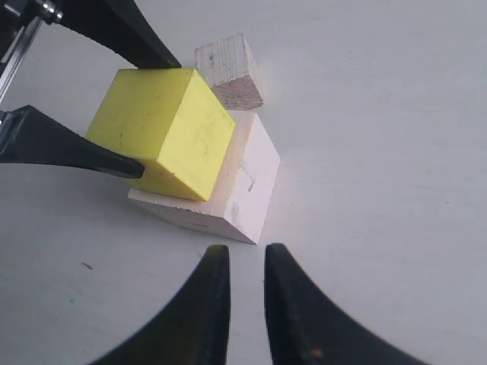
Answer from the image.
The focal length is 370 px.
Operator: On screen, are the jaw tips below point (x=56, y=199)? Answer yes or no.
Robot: Yes
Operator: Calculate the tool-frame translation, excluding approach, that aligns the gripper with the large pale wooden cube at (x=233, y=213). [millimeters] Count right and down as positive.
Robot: [-6, 46]
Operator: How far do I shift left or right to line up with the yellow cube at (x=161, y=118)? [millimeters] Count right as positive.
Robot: -45
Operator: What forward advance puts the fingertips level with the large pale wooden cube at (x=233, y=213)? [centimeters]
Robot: 13.1
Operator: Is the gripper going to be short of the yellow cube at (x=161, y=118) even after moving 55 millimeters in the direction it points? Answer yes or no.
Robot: Yes
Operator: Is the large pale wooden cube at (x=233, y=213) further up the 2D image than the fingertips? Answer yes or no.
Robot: Yes
